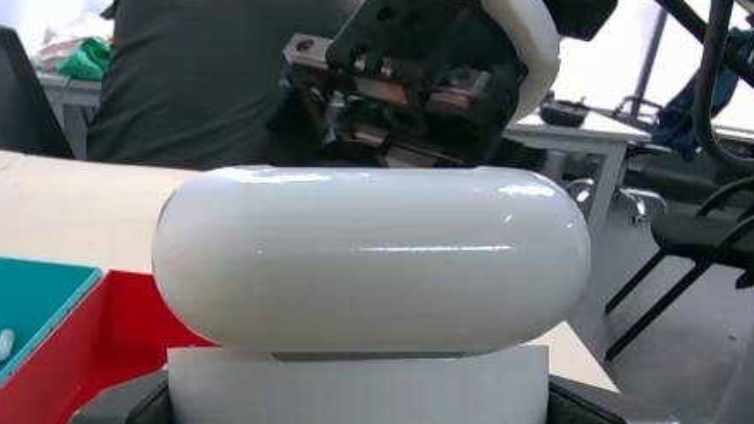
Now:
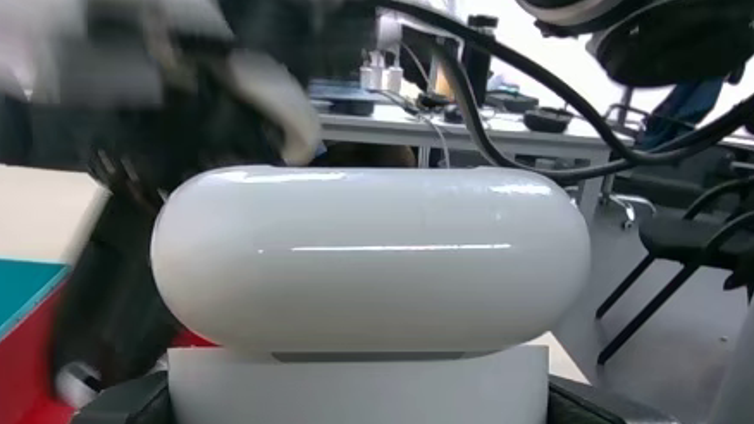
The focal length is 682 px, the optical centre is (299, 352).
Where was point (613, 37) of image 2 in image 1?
moved
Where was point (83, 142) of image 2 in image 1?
moved
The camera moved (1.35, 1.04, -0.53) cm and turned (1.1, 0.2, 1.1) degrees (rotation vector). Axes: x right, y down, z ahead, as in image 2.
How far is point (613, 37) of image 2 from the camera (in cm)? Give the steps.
Match in image 1: it moved, so can't triangulate
Depth: about 26.8 cm
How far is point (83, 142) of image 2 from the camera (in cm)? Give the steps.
Match in image 1: it moved, so can't triangulate
Depth: about 17.1 cm
